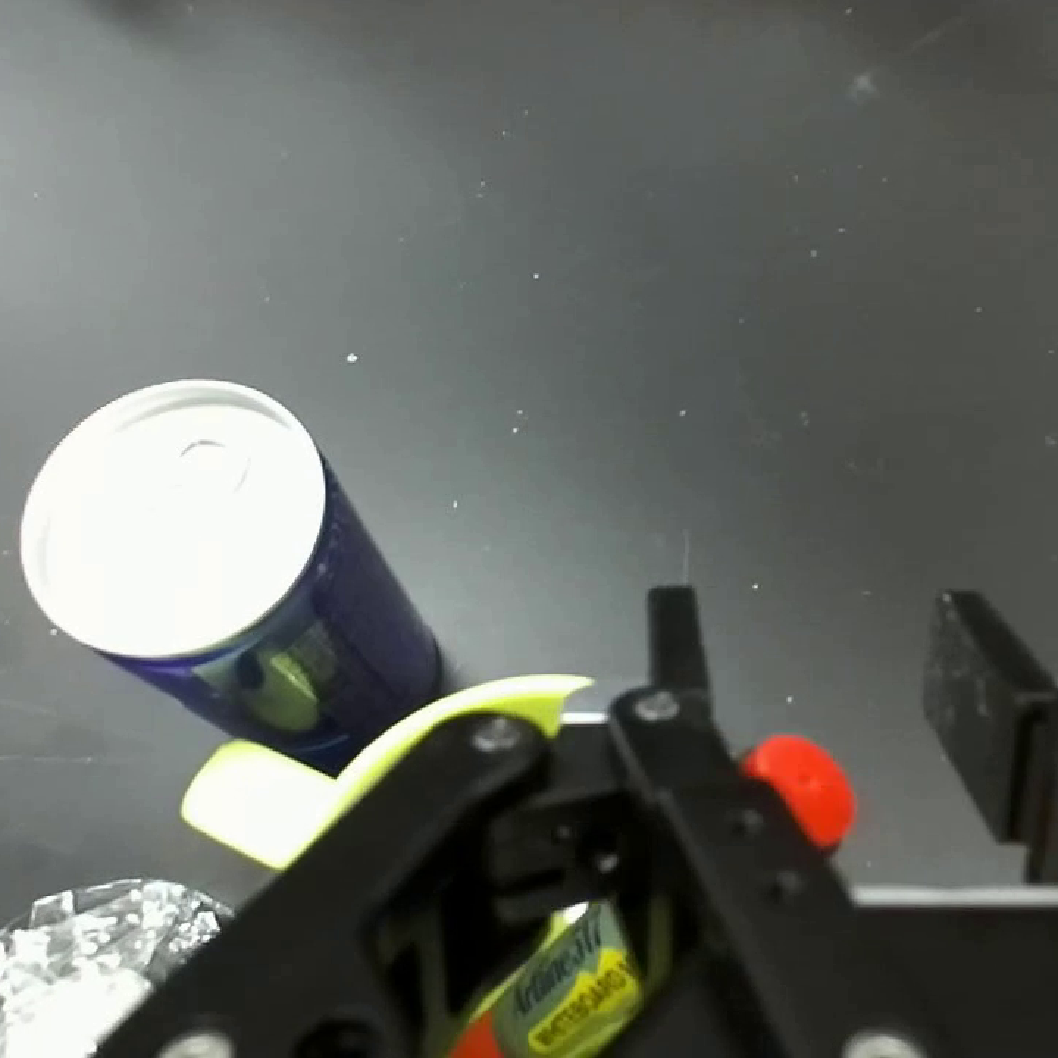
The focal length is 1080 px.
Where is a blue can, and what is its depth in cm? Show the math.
Location: (206, 570)
Endpoints: (119, 665), (344, 494)
Span in pixels = sqrt((344 - 119)^2 + (665 - 494)^2) = 283 px
True span: about 4.5 cm
Depth = focal length * true span / span in pixels = 1080 * 4.5 / 283 = 17.2 cm
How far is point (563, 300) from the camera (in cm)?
32.3
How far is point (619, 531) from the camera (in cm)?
29.0
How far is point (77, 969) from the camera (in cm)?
23.6
